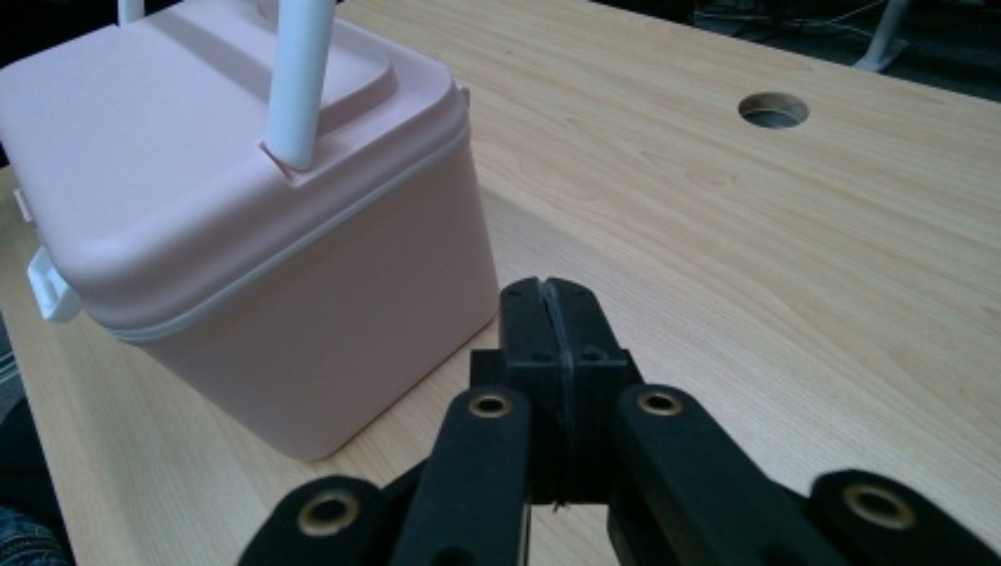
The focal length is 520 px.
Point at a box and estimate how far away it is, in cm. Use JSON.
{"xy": [237, 222], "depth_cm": 16.5}
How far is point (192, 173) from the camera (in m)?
0.168
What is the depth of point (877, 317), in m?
0.269
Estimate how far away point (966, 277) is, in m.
0.276
